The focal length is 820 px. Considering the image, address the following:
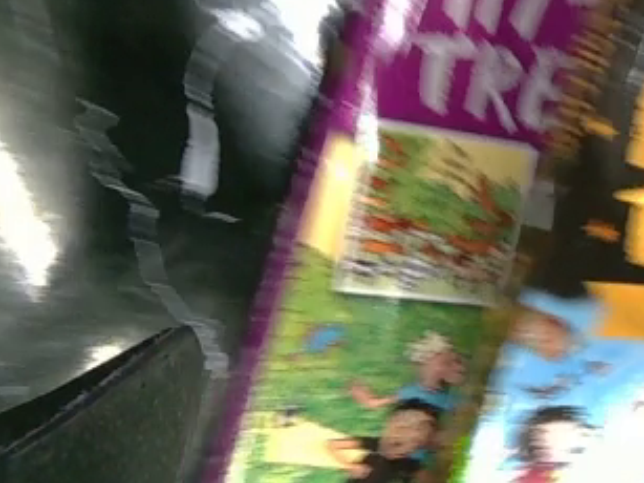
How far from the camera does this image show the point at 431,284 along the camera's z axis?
180mm

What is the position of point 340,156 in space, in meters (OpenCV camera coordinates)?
(0.004, -0.018, 0.171)

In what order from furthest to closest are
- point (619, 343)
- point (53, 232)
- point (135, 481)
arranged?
point (53, 232)
point (619, 343)
point (135, 481)

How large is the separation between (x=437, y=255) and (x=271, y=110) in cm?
5.0

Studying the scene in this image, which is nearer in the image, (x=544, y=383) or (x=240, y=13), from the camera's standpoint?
(x=544, y=383)

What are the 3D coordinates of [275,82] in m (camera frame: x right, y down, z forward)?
(-0.010, -0.035, 0.187)

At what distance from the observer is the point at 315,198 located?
0.173 m

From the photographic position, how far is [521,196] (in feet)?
0.580

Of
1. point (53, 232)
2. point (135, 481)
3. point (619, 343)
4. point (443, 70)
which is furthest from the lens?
point (53, 232)

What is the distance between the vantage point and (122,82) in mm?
183

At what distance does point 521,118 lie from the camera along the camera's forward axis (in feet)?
0.564

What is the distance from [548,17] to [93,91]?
97 mm

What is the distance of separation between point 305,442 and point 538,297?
6.9cm

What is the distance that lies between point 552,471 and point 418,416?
0.123 ft

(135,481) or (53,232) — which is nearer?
(135,481)

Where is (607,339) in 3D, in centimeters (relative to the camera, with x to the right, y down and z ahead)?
(5.3, 1.8, 14.7)

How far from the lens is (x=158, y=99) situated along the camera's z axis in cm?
18.5

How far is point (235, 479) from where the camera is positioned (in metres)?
0.189

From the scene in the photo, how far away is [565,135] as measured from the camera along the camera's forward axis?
0.137 metres

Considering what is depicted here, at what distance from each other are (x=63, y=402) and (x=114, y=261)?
3.39 inches

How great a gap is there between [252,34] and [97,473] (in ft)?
0.349

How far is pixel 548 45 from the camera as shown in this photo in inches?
6.60

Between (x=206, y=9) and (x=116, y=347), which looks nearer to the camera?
(x=206, y=9)
